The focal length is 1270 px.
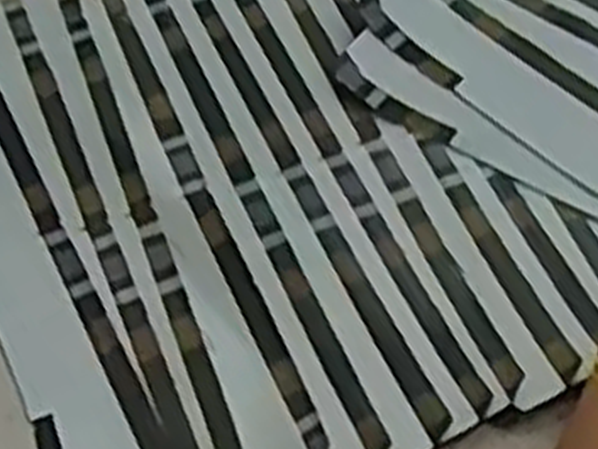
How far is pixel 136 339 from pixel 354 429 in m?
0.079

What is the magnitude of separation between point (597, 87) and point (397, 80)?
0.073 metres

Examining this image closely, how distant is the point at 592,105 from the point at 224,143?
0.133m

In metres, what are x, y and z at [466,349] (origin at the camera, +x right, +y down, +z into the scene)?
(0.053, 0.040, 0.402)

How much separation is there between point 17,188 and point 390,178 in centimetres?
13.2

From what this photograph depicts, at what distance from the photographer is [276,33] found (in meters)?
0.497

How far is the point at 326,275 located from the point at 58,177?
0.107 meters

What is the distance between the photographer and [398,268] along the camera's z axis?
0.432 meters

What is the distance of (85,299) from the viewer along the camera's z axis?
43.3 cm

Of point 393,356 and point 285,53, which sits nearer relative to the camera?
point 393,356

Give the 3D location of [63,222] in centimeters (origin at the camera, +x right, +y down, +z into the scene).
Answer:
(-8.1, 0.0, 45.6)

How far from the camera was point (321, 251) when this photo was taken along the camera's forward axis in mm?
434

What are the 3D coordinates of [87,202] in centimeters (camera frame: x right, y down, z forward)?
(-7.3, -0.7, 45.5)

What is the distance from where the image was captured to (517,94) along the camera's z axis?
460mm

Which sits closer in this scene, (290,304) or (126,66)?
(290,304)

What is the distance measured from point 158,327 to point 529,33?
0.178m

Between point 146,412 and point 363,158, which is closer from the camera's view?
point 146,412

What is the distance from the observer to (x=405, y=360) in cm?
40.0

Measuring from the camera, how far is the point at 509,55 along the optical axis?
46.9cm

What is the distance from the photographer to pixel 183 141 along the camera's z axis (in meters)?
0.465

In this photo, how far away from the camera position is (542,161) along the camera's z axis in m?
0.448
